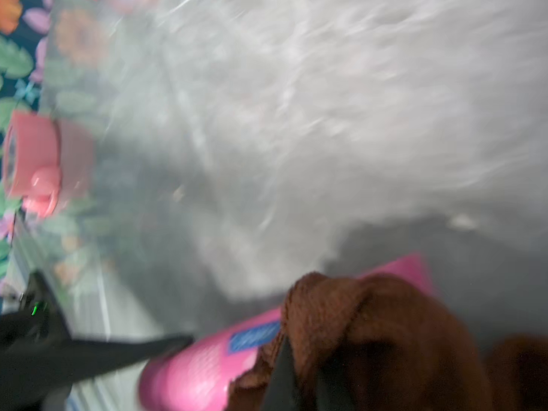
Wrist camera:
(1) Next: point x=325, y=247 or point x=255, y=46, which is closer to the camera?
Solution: point x=325, y=247
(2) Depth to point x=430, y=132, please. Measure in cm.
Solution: 8.8 cm
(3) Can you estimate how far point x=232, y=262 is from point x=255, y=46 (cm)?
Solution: 12.0 cm
